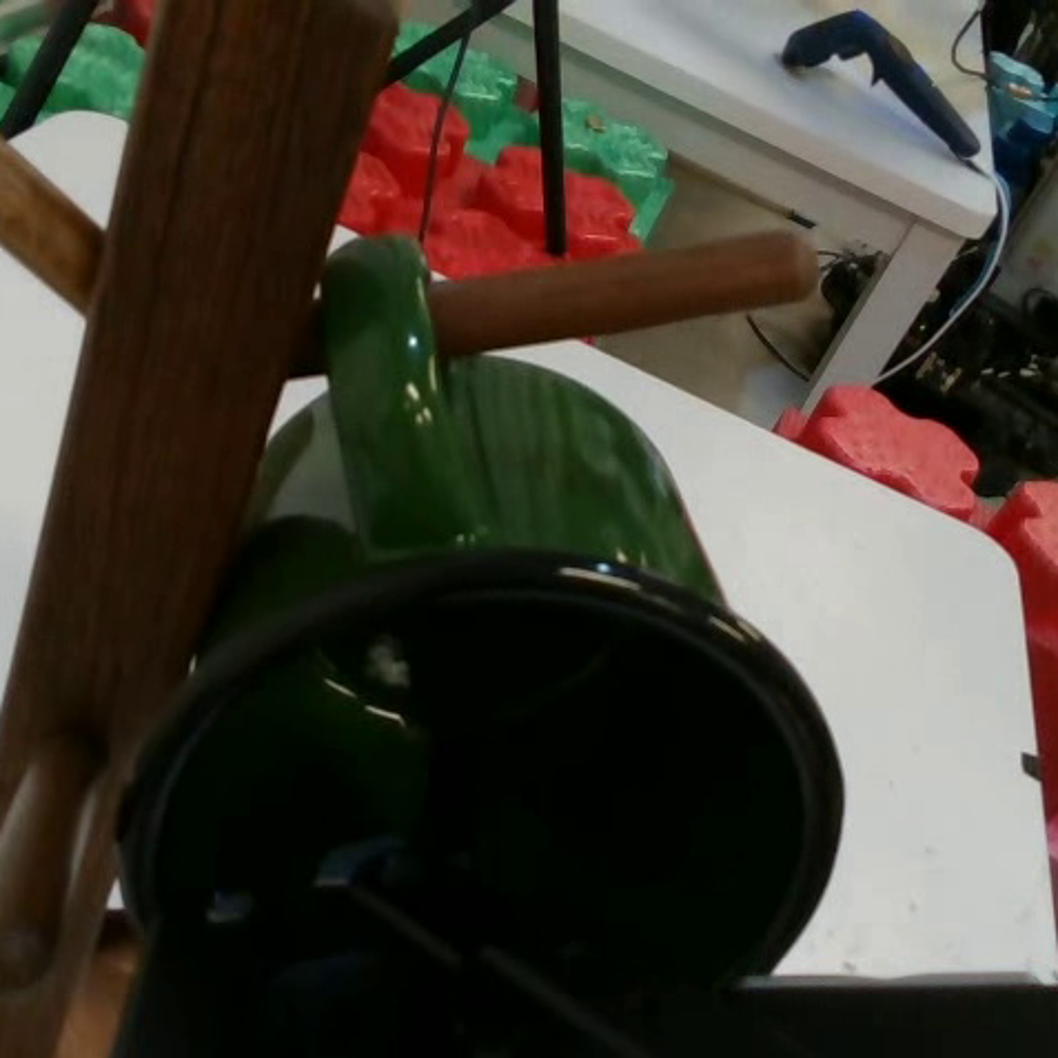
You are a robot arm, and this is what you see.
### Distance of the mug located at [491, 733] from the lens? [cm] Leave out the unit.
24.3

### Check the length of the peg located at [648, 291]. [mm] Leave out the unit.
45

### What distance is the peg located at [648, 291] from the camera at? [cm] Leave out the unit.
15.8

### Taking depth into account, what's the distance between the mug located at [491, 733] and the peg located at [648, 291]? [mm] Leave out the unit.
110

